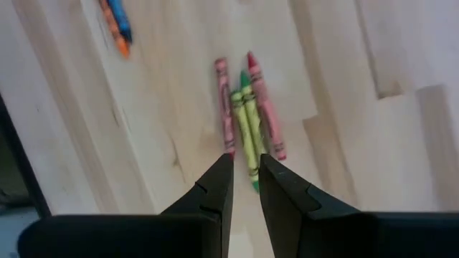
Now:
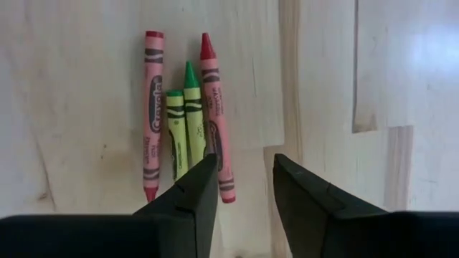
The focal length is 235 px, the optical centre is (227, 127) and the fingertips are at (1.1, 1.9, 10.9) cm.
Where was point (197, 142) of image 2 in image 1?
[254, 120]
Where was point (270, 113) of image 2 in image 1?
[303, 94]
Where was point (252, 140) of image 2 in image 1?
[292, 114]
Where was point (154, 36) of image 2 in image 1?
[219, 61]
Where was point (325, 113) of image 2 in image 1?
[349, 87]
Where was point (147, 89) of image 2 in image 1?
[220, 92]
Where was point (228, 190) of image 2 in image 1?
[280, 151]
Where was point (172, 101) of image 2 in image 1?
[235, 97]
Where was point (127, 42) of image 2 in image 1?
[206, 68]
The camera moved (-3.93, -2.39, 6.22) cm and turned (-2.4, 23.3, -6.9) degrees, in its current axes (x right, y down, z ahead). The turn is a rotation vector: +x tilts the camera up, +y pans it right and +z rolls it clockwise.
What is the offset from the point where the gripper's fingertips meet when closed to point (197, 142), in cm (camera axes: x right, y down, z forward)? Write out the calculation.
Match in image 1: (254, 120)
Lens distortion: small
Corrected for the turn = (254, 120) rotated by (2.4, -23.3, 6.9) degrees = (158, 107)
Disparity in x = 158 - 197 = -39 px
Pixels from centre = 158 - 227 = -69 px
Depth = (focal length * move right - pixels from centre * move ahead) / disparity = (235 * (-3.93) - (-69) * 6.22) / (-39) = (-923.55 - (-429.18)) / (-39) = -494.37 / (-39) = 12.7 cm
Right of the camera = (x - centre x) * depth / focal length = (197 - 227) * 12.7 / 235 = -1.6 cm
Down from the camera = (y - centre y) * depth / focal length = (142 - 127) * 12.7 / 235 = 0.8 cm
Offset = (right, down, depth) - fingertips = (-1.6, 0.8, 12.7) - (1.1, 1.9, 10.9) = (-2.7, -1.1, 1.8) cm
Between the fingers? no
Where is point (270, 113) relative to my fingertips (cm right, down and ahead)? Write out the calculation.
Match in image 1: (303, 94)
Lens distortion: small
Corrected for the turn = (303, 94) rotated by (2.4, -23.3, 6.9) degrees = (209, 89)
Disparity in x = 209 - 270 = -61 px
Pixels from centre = 209 - 227 = -18 px
Depth = (focal length * move right - pixels from centre * move ahead) / disparity = (235 * (-3.93) - (-18) * 6.22) / (-61) = (-923.55 - (-111.96)) / (-61) = -811.59 / (-61) = 13.3 cm
Right of the camera = (x - centre x) * depth / focal length = (270 - 227) * 13.3 / 235 = 2.4 cm
Down from the camera = (y - centre y) * depth / focal length = (113 - 127) * 13.3 / 235 = -0.8 cm
Offset = (right, down, depth) - fingertips = (2.4, -0.8, 13.3) - (1.1, 1.9, 10.9) = (1.3, -2.7, 2.4) cm
Between the fingers? no
